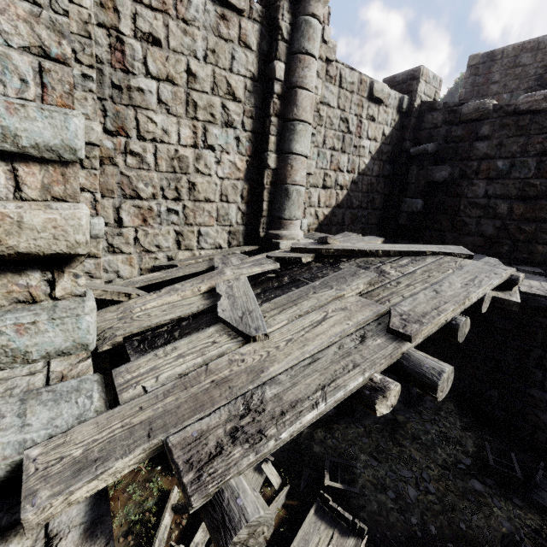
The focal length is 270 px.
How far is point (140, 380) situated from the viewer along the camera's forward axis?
2.25 metres

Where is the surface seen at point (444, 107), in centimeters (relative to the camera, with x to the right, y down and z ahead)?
(479, -464, 764)

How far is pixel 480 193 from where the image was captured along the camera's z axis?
23.2 ft

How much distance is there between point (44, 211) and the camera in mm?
2445

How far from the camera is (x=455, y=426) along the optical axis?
7051 millimetres

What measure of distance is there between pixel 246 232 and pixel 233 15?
390cm

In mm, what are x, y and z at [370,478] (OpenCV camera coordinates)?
(2041, 4306, 5754)

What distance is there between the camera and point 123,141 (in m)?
4.40

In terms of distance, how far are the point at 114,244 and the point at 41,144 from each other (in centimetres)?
217

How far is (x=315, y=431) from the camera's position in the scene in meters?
6.68

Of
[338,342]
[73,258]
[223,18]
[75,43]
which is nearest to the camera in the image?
[338,342]

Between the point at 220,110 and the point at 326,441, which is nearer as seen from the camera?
the point at 220,110

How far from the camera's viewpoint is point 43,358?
2527mm

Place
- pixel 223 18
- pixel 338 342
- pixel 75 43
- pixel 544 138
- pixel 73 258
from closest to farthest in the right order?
pixel 338 342
pixel 73 258
pixel 75 43
pixel 223 18
pixel 544 138

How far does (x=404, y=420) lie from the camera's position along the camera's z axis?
23.3 ft

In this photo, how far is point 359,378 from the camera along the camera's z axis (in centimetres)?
212

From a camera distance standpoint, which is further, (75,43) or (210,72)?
(210,72)

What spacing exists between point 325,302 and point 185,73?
4.57m

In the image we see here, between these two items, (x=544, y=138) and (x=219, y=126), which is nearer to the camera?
(x=219, y=126)

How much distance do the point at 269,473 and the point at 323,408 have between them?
4.79 m

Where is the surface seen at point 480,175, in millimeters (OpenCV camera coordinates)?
(5346, -2524, 7055)

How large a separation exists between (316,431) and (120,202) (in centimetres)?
654

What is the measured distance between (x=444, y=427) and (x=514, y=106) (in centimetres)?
802
